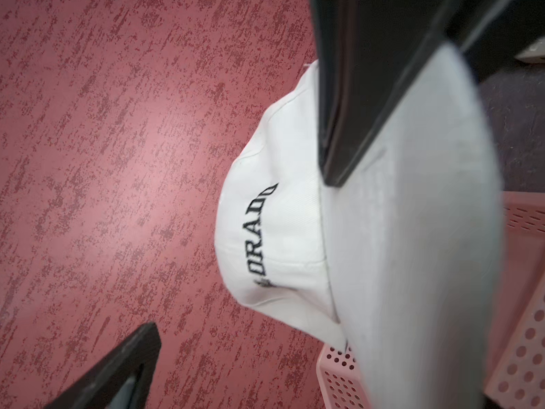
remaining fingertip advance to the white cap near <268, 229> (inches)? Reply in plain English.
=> 1.7 in more.
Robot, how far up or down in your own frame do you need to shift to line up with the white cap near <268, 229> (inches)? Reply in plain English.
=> Offset is 0.7 in up.
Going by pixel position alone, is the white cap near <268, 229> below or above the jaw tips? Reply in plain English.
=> The white cap near <268, 229> appears above the jaw tips in the picture.
